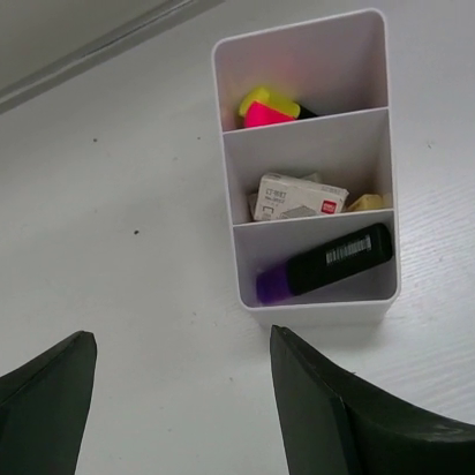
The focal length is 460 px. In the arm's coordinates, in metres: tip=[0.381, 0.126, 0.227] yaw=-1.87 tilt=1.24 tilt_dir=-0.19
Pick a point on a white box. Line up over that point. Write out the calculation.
White box: pixel (328, 63)
Going straight down, the gripper lands at: (276, 397)
Error right in the picture ≈ 0.062 m
Error up in the picture ≈ 0.183 m
Picture right, in the arm's axes = (cos(yaw), sin(yaw)) = (cos(-1.87), sin(-1.87)) = (-0.295, -0.956)
Picture up, in the arm's axes = (-sin(yaw), cos(yaw)) = (0.956, -0.295)
Move = error right × picture right + error up × picture up = 0.062 × (-0.295, -0.956) + 0.183 × (0.956, -0.295) = (0.157, -0.113) m
Target = tip + move = (0.381, 0.126) + (0.157, -0.113) = (0.538, 0.013) m
Length of the move = √(0.157² + (-0.113)²) = 0.193 m
Lined up already (within 0.02 m)? 0.193 ≥ 0.02, so no
